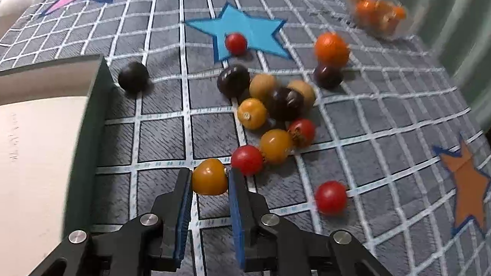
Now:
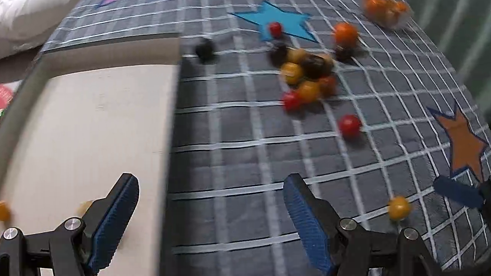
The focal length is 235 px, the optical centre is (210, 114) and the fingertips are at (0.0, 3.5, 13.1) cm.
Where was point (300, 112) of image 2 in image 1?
[260, 175]
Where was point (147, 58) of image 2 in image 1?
[68, 88]
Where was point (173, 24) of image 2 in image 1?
[110, 39]
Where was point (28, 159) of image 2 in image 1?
out of view
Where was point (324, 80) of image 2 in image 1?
[299, 126]
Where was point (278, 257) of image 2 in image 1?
out of view
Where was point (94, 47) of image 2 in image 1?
[14, 75]
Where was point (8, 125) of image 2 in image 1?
out of view
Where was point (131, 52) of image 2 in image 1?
[50, 81]
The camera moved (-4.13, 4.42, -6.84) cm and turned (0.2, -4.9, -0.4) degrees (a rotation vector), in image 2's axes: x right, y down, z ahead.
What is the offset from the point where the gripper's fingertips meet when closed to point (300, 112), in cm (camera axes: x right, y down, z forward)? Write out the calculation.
Same point in image 1: (260, 175)
Lens distortion: small
With the camera's turn undone = (260, 175) rotated by (-0.2, 4.9, 0.4) degrees = (281, 178)
Shift in y = 178 - 112 = 66 px
Pixels from centre = 178 - 114 = 64 px
Depth = (focal length * move down - pixels from centre * move ahead) / shift = (235 * 4.42 - 64 * (-6.84)) / 66 = (1038.7 - (-437.76)) / 66 = 1476.46 / 66 = 22.4 cm
Right of the camera: about 9.0 cm
Down from the camera: about -0.2 cm
From the fingertips = (right, down, depth) - fingertips = (9.0, -0.2, 22.4) - (0.0, 3.5, 13.1) = (9.0, -3.7, 9.3) cm
Between the fingers? no
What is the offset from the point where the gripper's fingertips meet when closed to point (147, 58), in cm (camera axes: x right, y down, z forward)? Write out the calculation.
Same point in image 1: (68, 88)
Lens distortion: too large to triangulate
Depth: about 26.9 cm
Right of the camera: about -7.5 cm
Down from the camera: about -6.7 cm
From the fingertips = (right, down, depth) - fingertips = (-7.5, -6.7, 26.9) - (0.0, 3.5, 13.1) = (-7.5, -10.2, 13.8) cm
Between the fingers? no
